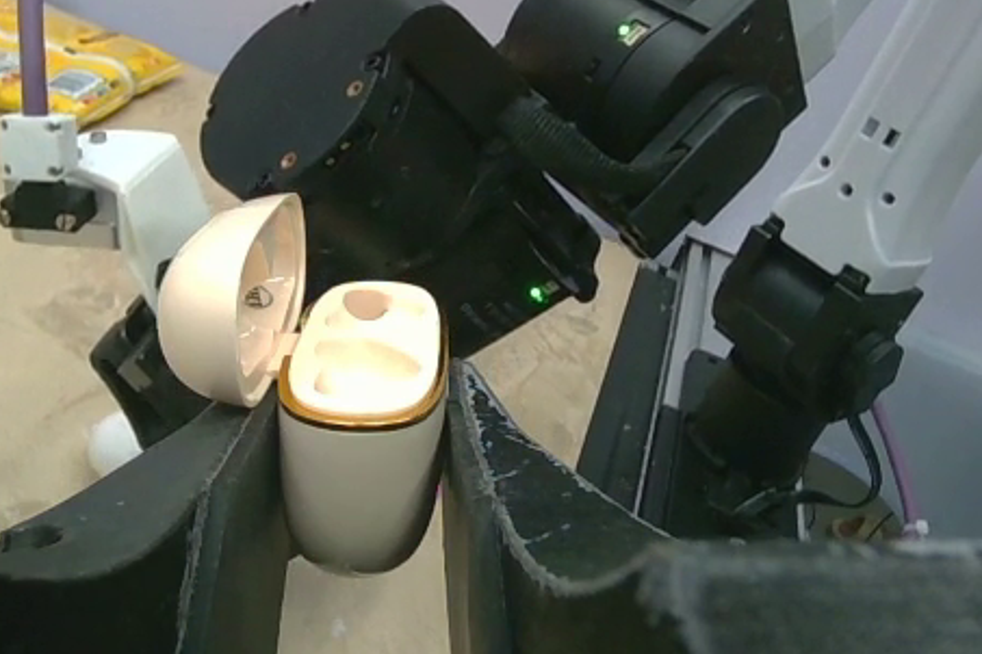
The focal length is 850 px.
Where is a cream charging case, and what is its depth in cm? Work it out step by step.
Position in the image: (360, 373)
Edge pixels: (218, 215), (431, 515)
Size in the image = √((431 - 218)² + (515 - 215)²) = 368 px
True size ≈ 5.0 cm
Depth = focal length × true size / size in the image = 850 × 5.0 / 368 = 11.5 cm
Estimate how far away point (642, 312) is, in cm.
63.7
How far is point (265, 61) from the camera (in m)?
0.21
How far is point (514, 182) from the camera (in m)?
0.23
